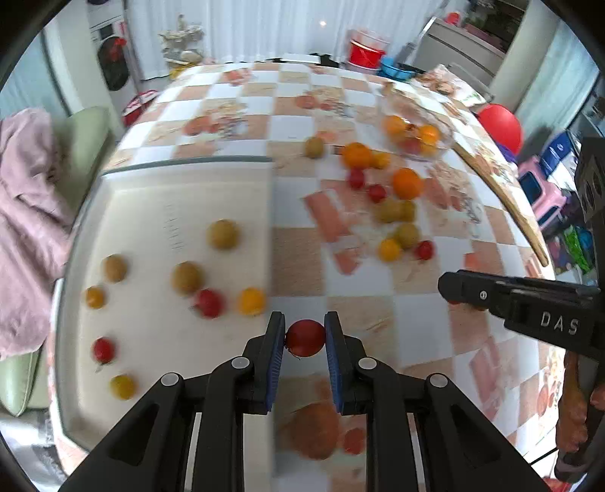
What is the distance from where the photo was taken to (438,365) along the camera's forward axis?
176 mm

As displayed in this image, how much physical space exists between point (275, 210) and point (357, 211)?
0.277 ft

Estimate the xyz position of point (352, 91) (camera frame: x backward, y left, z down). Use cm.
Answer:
(-35.9, -9.2, -32.1)

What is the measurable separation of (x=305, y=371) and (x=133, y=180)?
0.267m

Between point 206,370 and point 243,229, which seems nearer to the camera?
point 206,370

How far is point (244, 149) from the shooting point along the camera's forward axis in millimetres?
258

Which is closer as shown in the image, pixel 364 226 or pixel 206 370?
pixel 206 370

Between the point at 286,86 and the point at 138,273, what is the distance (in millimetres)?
389

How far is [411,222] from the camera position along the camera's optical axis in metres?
0.229

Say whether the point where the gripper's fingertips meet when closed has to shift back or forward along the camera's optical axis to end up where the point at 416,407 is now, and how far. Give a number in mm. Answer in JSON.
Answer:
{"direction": "back", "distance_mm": 72}

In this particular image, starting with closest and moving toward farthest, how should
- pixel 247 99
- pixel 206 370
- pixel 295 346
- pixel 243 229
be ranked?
pixel 295 346, pixel 206 370, pixel 243 229, pixel 247 99

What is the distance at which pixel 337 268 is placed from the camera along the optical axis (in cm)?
20.7

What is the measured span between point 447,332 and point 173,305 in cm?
25.3

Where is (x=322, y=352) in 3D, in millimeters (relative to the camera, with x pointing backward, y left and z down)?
(-175, -14, 74)

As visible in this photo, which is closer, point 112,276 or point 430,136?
point 112,276

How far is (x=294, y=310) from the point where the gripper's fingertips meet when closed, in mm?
58

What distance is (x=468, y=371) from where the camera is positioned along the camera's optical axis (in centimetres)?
17.4

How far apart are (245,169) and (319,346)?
0.183 meters

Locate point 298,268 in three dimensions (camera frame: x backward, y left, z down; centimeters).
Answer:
(-20.3, 0.5, 0.8)

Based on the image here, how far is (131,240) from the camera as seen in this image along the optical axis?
0.189 m

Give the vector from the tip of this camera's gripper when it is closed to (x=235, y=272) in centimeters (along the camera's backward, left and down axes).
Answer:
(-6.0, 5.8, -2.3)

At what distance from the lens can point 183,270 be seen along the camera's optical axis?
0.537ft

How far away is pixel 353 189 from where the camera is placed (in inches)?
9.73

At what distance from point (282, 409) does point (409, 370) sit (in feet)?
0.371

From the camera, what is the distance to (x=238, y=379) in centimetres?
6.6

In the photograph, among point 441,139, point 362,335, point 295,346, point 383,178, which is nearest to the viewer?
point 295,346

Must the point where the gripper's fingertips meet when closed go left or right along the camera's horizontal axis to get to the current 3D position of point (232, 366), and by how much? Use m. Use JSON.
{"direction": "left", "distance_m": 0.024}
